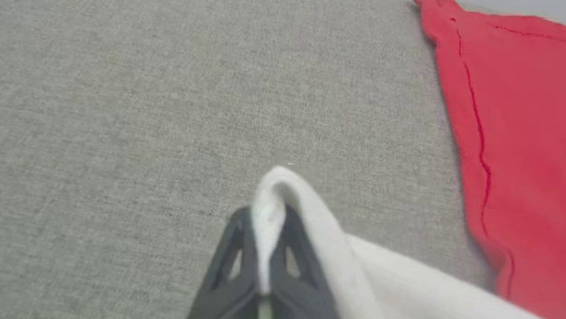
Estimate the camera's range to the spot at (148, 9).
Roughly 25.1 cm.
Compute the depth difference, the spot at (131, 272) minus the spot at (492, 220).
Roughly -3.4 cm.
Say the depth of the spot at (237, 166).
Roughly 17.5 cm.
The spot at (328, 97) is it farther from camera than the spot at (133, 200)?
Yes.
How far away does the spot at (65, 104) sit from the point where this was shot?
Roughly 18.4 cm.
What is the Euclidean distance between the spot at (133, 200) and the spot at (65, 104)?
Roughly 5.9 cm.
